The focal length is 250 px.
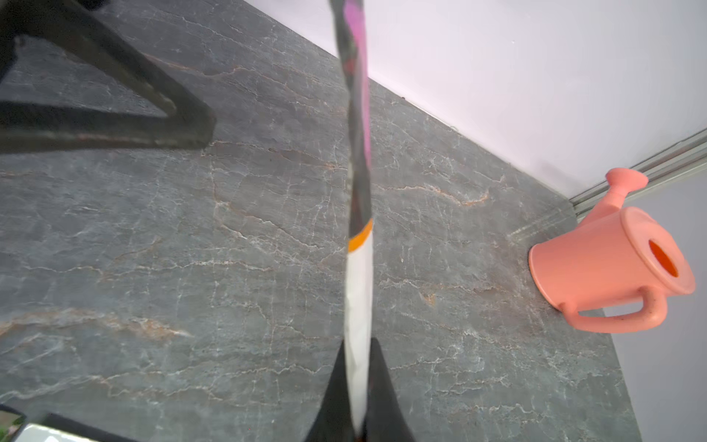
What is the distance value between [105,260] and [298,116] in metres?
0.232

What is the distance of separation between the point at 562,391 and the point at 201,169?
448 mm

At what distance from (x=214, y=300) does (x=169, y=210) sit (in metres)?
0.083

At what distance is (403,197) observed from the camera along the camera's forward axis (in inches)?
12.74

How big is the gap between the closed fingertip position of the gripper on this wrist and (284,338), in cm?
12.8

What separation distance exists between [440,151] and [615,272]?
0.824ft

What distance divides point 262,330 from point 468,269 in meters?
0.244

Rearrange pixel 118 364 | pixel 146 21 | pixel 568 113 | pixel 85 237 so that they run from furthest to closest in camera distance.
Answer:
pixel 568 113 → pixel 146 21 → pixel 85 237 → pixel 118 364

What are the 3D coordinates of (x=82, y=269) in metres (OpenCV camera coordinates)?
(-0.191, 0.036, 0.173)

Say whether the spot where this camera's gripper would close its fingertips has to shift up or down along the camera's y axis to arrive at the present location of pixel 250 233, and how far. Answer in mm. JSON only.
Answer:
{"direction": "up", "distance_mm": 35}

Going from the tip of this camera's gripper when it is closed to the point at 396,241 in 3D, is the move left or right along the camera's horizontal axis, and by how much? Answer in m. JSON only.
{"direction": "right", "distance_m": 0.048}

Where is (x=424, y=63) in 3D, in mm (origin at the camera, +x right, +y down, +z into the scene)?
(108, -220, 387)

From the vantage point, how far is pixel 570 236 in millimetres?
325

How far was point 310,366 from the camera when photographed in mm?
199

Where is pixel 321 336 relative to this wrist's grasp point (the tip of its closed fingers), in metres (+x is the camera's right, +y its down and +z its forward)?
(-0.029, 0.047, 0.117)

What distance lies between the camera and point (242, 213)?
0.234 metres

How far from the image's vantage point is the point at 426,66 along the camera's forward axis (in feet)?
1.277

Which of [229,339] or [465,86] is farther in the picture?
[465,86]

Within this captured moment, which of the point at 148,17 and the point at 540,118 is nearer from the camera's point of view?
the point at 148,17

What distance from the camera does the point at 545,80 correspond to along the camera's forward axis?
1.204 ft

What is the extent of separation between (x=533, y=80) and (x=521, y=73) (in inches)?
0.84

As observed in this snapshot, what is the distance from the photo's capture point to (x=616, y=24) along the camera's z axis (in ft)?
1.011

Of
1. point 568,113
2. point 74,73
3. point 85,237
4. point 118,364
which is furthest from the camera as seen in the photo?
point 568,113

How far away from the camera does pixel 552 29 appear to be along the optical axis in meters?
0.326

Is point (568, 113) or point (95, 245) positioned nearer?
point (95, 245)

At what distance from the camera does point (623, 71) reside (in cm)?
33.9

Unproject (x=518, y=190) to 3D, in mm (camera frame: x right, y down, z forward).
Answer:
(293, -41, 444)
